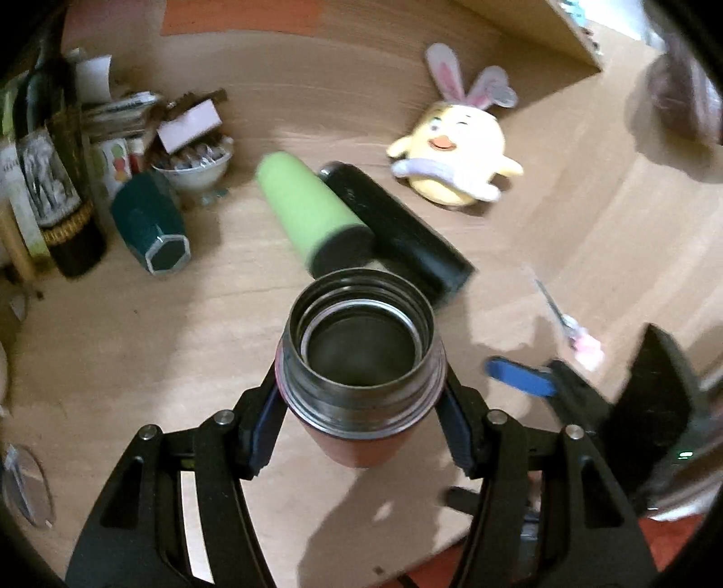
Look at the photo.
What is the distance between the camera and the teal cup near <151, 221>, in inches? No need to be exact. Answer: Approx. 7 inches.
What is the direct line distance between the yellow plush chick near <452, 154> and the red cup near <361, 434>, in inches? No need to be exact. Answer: Approx. 15 inches.
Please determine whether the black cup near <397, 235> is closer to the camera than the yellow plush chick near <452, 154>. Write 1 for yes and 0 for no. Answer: 1
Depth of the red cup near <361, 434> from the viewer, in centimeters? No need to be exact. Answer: Approx. 7 centimeters.
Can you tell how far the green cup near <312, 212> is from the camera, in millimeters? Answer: Approx. 230 millimeters.
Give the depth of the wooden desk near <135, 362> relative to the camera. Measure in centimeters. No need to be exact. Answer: Approx. 16 centimeters.
